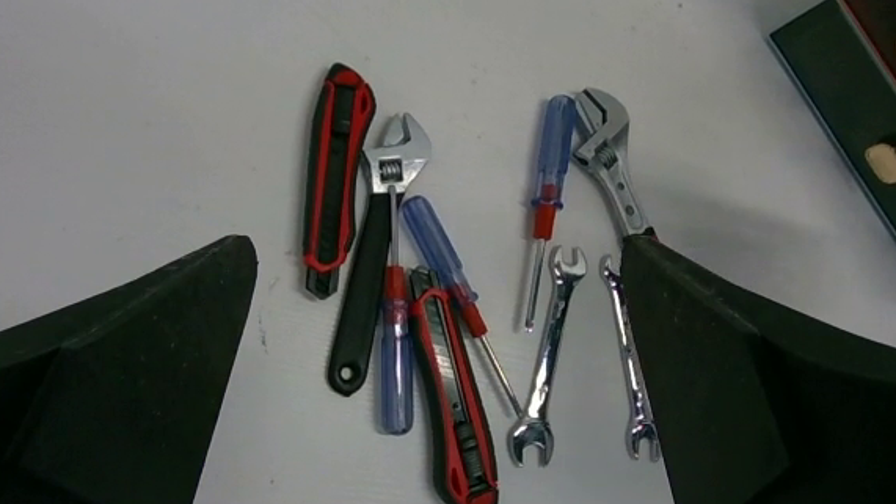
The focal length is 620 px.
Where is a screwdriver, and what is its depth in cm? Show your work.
Pixel: (427, 231)
Edges: (409, 198), (522, 411)
Apparent size = sqrt((522 - 409)^2 + (411 - 198)^2) = 241 px
Physical size: about 16.0 cm
Depth = focal length * physical size / apparent size = 620 * 16.0 / 241 = 41.2 cm
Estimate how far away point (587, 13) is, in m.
0.535
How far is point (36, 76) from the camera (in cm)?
35.9
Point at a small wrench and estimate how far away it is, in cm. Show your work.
Pixel: (531, 430)
Edges: (530, 445), (564, 263)
Apparent size = sqrt((564 - 530)^2 + (445 - 263)^2) = 185 px
Physical size: about 12.7 cm
Depth = focal length * physical size / apparent size = 620 * 12.7 / 185 = 42.6 cm
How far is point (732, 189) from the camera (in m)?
0.539
